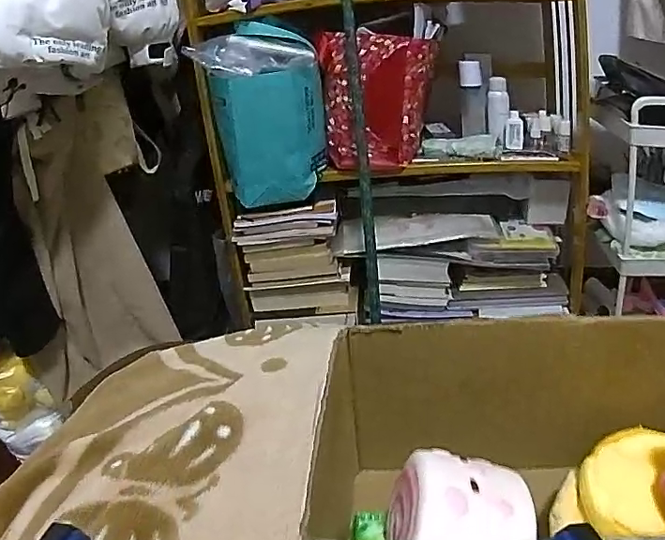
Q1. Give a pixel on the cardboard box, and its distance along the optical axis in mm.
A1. [565, 401], 306 mm

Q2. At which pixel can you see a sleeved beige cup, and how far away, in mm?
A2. I can't see the sleeved beige cup here.

